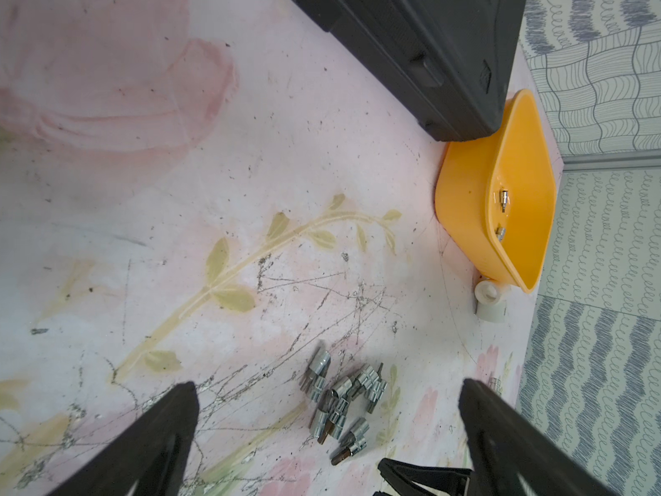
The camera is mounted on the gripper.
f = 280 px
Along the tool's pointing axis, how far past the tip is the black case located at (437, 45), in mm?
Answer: ~159mm
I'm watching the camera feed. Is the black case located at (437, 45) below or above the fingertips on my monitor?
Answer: above
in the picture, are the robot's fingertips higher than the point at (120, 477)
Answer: yes
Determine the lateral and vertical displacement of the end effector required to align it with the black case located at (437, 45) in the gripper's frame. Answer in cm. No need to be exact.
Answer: 7cm right; 11cm up
